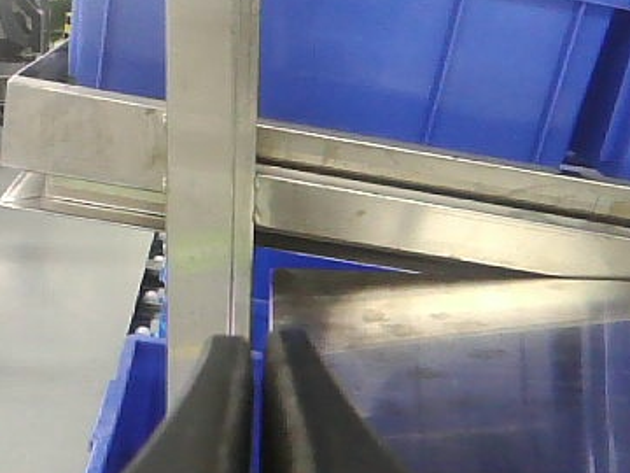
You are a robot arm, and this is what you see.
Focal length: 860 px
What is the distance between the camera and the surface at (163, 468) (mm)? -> 86 mm.
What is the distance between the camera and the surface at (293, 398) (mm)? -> 101 mm.
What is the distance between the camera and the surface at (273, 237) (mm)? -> 661 mm.
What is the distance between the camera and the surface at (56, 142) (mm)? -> 643 mm.
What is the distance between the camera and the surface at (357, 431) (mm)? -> 95 mm.
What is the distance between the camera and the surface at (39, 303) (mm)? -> 2398 mm.
